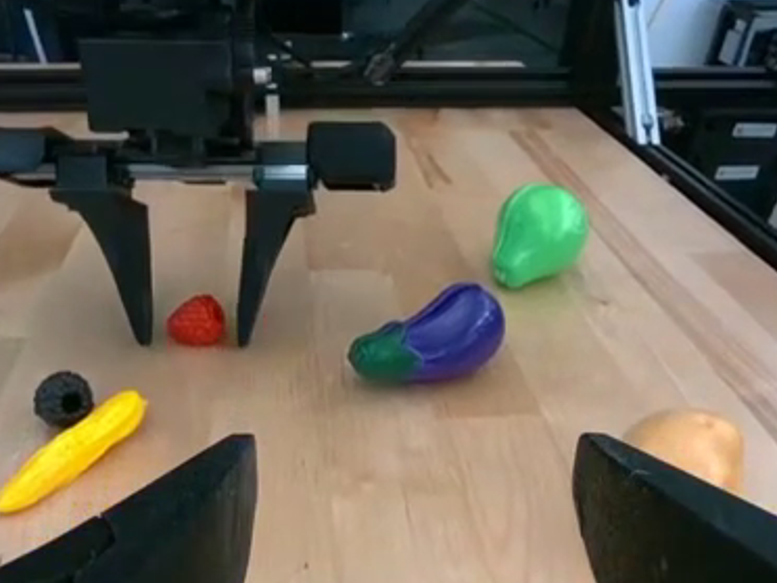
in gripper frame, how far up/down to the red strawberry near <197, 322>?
0.039 metres down
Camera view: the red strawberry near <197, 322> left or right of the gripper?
left
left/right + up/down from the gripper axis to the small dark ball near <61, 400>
0.122 metres to the left, 0.053 metres down
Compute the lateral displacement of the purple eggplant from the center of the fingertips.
0.025 metres to the right
